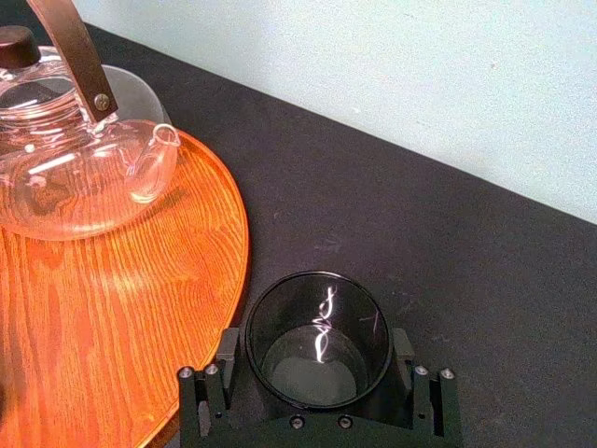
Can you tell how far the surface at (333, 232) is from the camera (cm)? 27.7 centimeters.
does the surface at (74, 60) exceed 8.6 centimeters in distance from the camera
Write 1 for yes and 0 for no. 1
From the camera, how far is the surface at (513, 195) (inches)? 11.9 inches.
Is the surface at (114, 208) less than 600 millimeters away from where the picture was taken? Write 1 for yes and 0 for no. 1
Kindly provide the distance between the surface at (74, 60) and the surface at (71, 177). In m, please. 0.072 meters.
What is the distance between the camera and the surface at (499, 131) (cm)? 28.2 centimeters.
